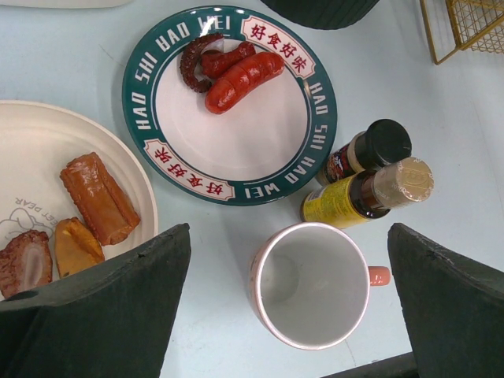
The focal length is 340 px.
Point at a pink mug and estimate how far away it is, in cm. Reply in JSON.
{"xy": [310, 283], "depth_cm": 29.3}
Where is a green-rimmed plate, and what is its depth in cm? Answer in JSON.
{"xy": [227, 126], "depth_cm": 32.7}
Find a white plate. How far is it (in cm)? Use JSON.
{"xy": [3, 181], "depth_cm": 26.0}
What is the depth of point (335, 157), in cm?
31.6
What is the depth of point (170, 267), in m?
0.125
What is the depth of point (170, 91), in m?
0.314
